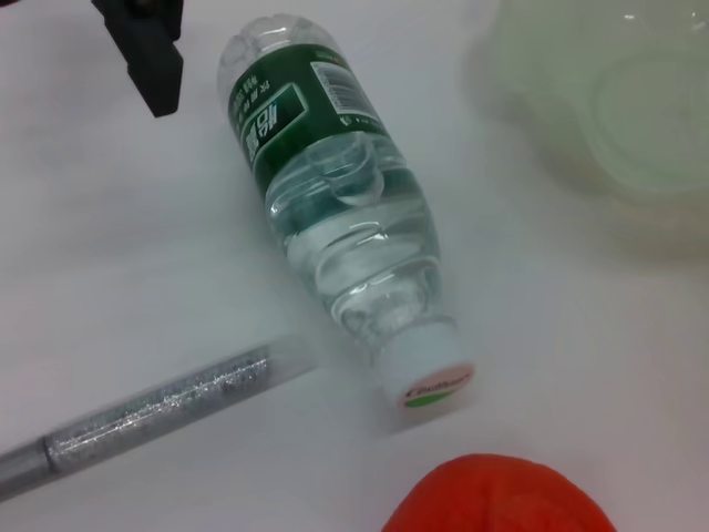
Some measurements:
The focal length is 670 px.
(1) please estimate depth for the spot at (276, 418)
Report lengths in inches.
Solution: 9.9 inches
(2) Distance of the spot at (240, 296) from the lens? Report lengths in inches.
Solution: 11.0 inches
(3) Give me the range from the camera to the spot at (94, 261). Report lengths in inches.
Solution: 11.4 inches
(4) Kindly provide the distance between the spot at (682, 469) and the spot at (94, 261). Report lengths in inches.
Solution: 9.7 inches
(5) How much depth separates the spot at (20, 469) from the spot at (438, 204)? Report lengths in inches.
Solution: 3.1 inches
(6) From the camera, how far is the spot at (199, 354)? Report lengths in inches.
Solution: 10.4 inches
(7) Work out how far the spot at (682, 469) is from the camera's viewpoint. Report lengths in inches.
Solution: 9.5 inches
